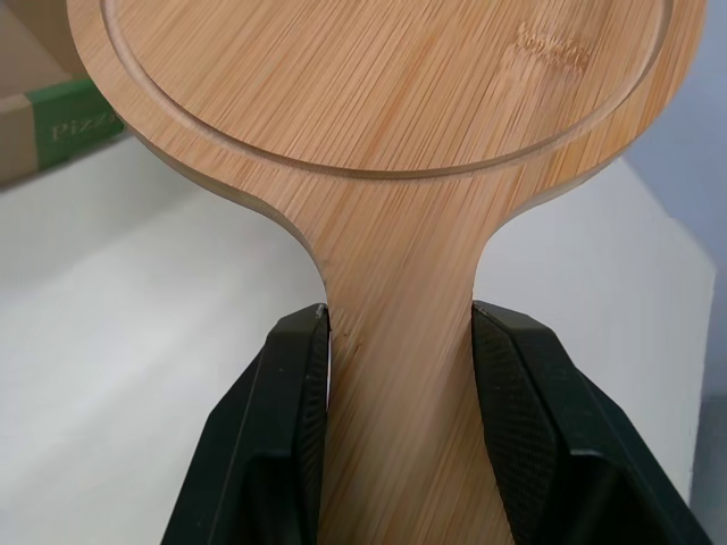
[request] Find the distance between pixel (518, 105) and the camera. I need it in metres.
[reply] 0.12 metres
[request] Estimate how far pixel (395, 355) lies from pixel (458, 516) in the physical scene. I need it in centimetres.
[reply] 3 centimetres
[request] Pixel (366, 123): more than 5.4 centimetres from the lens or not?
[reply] yes
